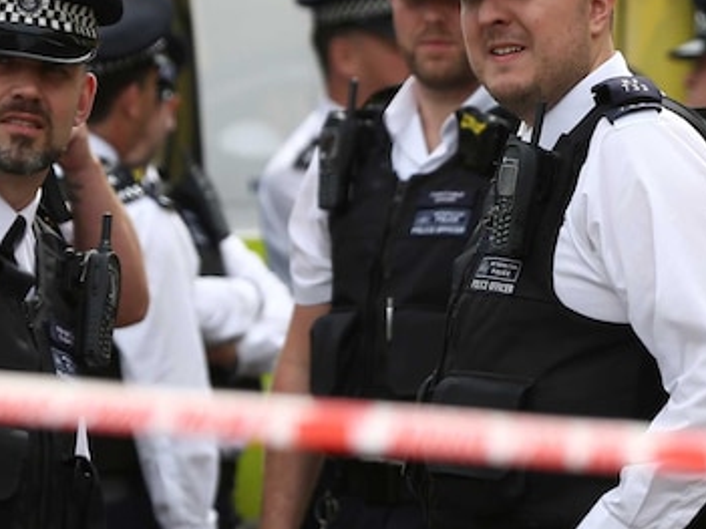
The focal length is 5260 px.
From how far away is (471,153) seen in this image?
9.40 meters

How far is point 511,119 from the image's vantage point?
960 centimetres

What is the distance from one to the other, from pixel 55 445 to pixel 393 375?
6.78ft

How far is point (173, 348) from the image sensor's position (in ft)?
33.8

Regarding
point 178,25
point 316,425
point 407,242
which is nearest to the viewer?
point 316,425

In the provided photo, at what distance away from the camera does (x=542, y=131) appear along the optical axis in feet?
25.6

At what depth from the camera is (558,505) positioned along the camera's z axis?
7431mm

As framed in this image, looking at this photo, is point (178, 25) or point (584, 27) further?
point (178, 25)

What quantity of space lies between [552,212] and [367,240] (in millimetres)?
2502

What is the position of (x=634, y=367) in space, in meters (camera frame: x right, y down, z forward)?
(0.40, 0.14, 7.41)

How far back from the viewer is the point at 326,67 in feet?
44.0

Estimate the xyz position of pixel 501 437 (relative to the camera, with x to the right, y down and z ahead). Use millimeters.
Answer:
(175, 204, 6195)

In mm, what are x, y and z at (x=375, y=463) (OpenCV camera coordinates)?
(42, 376, 9931)

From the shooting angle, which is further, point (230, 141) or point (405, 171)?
point (230, 141)

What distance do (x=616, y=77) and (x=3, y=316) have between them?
0.97 meters

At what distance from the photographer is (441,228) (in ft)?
31.8

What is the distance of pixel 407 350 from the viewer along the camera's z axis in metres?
9.65

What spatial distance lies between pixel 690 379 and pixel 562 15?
2.65 feet

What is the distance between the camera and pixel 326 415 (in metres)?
8.73

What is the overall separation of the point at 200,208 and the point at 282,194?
47 cm

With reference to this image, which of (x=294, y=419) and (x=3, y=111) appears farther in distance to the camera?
(x=3, y=111)

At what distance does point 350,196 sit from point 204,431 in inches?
159

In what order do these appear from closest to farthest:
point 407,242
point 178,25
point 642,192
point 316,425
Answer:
point 316,425 < point 642,192 < point 407,242 < point 178,25
